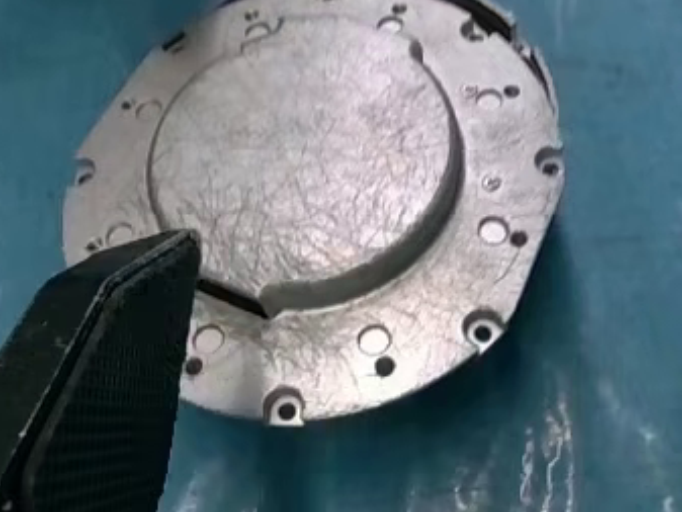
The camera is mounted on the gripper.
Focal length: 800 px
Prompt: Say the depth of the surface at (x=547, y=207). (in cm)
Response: 13.9

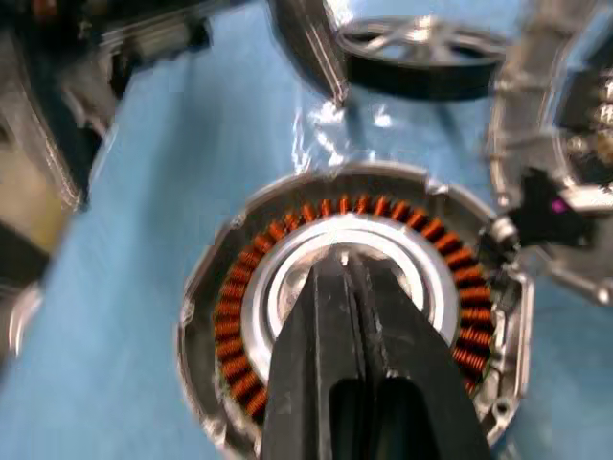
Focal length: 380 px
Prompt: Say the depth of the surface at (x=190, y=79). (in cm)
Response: 24.4

